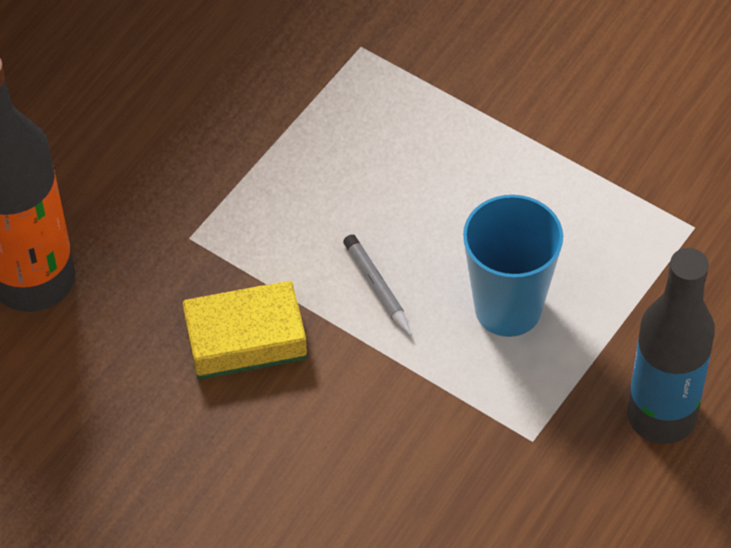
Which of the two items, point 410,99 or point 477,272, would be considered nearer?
point 477,272

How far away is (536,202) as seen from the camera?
2.016 m

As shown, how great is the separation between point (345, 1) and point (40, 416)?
0.529 metres

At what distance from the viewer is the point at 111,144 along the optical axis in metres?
2.199

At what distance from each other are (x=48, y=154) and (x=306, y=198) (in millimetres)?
290

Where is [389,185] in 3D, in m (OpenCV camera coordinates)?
(0.022, -0.081, 2.168)

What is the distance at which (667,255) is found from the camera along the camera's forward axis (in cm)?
212.2

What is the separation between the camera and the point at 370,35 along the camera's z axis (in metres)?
2.266

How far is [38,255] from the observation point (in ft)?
6.665

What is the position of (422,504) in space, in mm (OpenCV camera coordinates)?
(48, 193, 1986)

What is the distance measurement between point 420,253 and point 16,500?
16.64 inches

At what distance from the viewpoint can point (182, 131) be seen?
2.206 metres

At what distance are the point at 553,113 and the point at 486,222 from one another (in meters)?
0.218

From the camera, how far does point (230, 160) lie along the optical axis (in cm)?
218.6

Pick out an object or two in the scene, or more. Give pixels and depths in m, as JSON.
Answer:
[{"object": "bottle", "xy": [672, 354], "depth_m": 1.898}, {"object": "cup", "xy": [511, 249], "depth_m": 2.071}]

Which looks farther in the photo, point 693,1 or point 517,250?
point 693,1

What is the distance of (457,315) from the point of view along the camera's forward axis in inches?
82.27
